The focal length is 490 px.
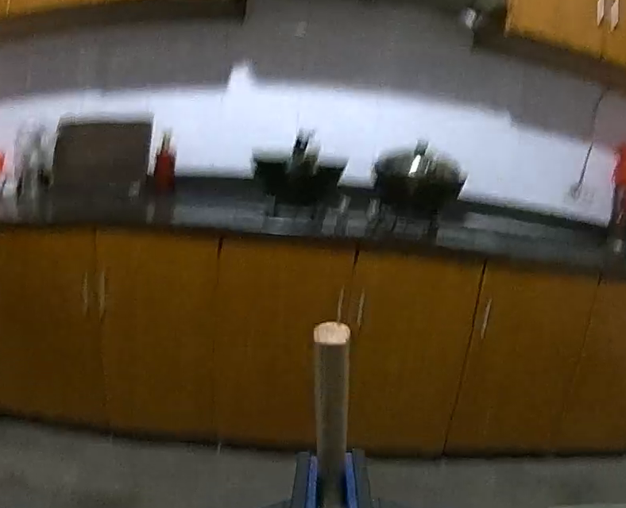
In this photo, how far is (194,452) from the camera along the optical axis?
1502 millimetres

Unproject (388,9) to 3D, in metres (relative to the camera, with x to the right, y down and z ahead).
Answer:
(0.284, -0.983, 1.763)

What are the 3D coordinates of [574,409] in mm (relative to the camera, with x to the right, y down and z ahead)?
(923, 514, 1482)

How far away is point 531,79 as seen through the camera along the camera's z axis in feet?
5.945

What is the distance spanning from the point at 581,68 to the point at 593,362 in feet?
3.757

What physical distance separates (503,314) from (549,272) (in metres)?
0.198

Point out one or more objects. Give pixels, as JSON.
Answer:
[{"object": "wooden chopstick", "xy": [331, 392]}]

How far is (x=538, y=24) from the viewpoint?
1421mm

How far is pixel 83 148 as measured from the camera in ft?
5.834

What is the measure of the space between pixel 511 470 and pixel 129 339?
53.49 inches

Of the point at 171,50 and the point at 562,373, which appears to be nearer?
the point at 562,373

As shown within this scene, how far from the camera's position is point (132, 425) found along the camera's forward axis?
1477 millimetres

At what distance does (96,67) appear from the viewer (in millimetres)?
1783

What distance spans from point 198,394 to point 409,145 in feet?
3.939

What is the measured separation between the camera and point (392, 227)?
143.6 cm

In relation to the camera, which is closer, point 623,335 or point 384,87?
point 623,335

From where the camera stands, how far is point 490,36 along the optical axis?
1597mm
